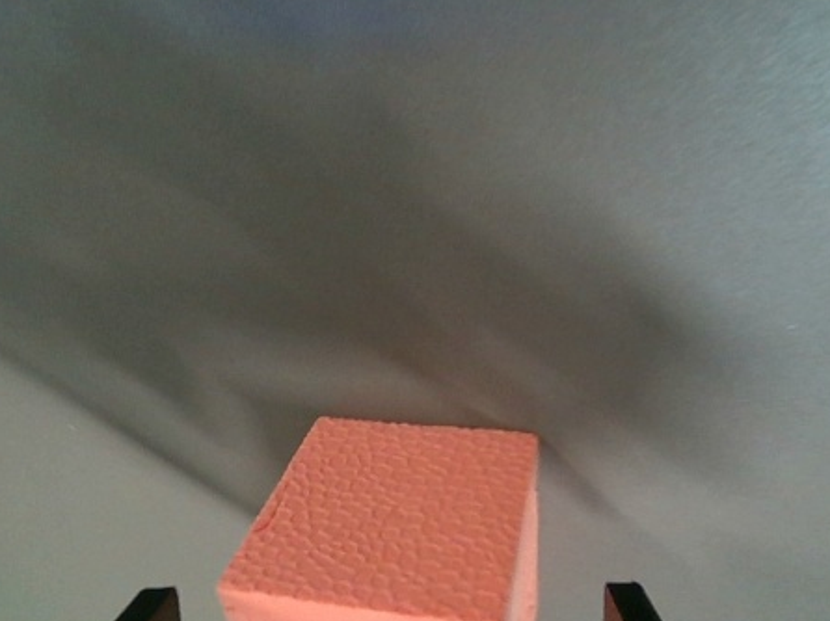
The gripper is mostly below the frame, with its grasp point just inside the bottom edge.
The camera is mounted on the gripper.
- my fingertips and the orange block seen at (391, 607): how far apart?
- 3.5 centimeters.
